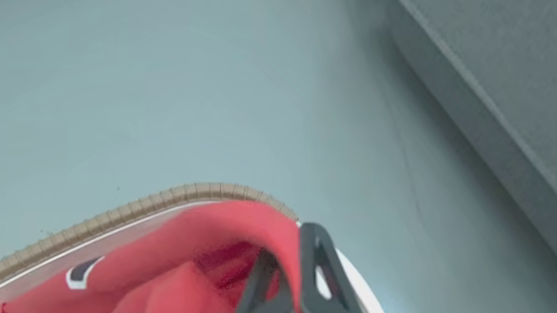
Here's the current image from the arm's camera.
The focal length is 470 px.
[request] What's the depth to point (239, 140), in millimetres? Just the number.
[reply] 494
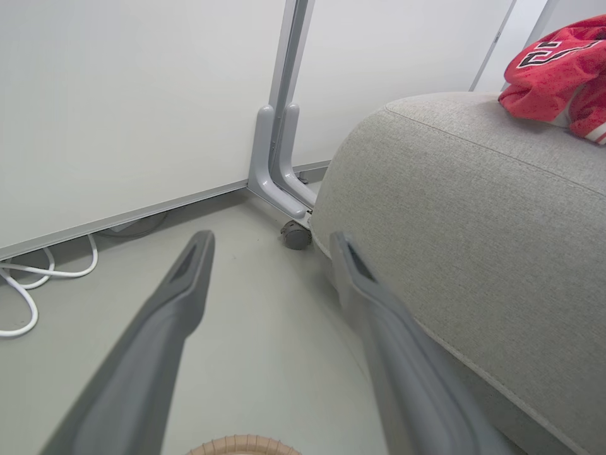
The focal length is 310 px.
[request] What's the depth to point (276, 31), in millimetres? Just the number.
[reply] 521
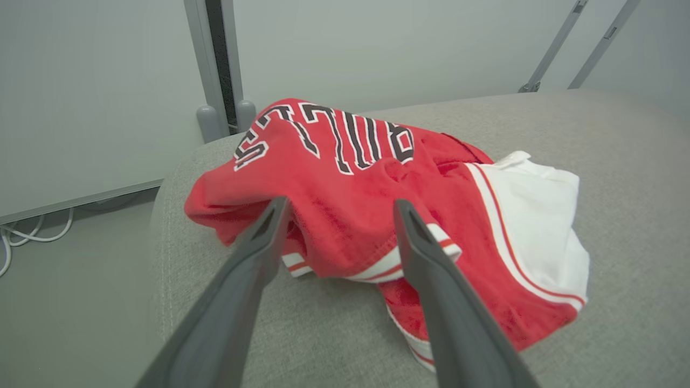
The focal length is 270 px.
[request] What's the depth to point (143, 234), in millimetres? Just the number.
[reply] 578
